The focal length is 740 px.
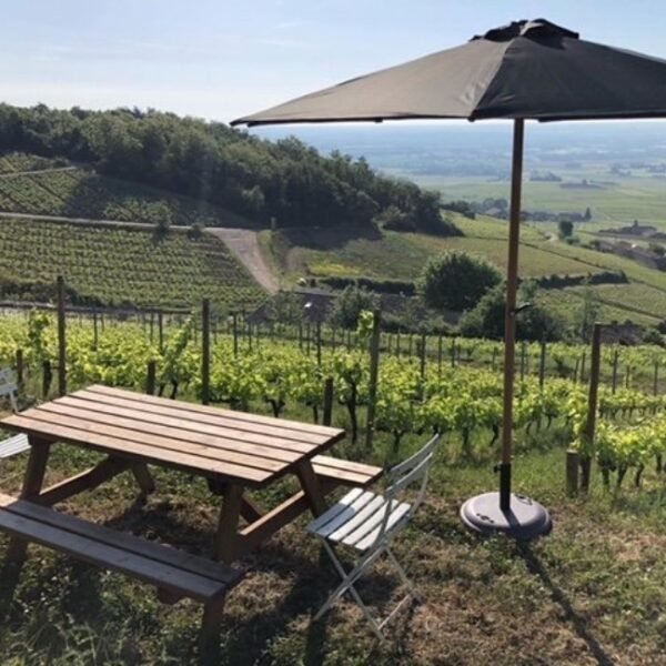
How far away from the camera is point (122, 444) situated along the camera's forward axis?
3.31m

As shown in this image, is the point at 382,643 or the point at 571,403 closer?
the point at 382,643

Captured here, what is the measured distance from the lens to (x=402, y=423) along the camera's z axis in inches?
262

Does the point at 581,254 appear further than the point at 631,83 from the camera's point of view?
Yes

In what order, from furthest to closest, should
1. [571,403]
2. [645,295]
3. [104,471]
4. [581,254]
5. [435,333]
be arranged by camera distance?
[581,254] → [645,295] → [435,333] → [571,403] → [104,471]

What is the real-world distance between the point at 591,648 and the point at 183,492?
2369 mm

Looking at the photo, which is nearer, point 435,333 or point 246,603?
point 246,603

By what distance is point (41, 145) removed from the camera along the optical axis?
238 ft

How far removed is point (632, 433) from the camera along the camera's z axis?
6398mm

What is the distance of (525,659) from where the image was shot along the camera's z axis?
9.35ft

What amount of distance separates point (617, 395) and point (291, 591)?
10.5 meters

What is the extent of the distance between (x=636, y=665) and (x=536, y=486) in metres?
1.85

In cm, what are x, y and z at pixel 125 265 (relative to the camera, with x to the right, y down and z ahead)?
(-1466, -476, 5262)

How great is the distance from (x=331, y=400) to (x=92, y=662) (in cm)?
308

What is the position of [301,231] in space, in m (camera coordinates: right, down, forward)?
(-2.90, -9.29, 68.00)

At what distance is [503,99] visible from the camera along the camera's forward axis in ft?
9.07

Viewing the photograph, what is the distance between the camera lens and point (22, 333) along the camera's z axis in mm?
11109

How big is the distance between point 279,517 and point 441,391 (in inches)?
209

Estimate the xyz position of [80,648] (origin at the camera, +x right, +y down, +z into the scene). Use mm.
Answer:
(-1014, 1268, 2984)

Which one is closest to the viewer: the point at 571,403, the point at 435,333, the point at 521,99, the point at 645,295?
the point at 521,99

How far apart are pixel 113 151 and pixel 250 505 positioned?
72339 millimetres

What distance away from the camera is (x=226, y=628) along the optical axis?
3080 millimetres

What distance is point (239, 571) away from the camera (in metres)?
2.95
